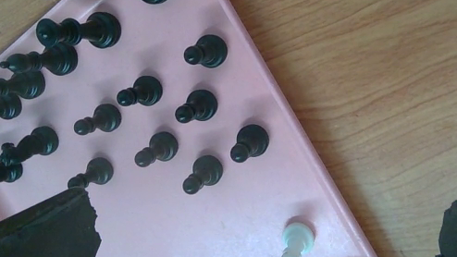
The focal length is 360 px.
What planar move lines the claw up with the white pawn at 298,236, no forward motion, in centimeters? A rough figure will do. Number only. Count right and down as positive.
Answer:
1, 7
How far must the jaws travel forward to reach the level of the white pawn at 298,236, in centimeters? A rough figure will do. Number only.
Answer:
6
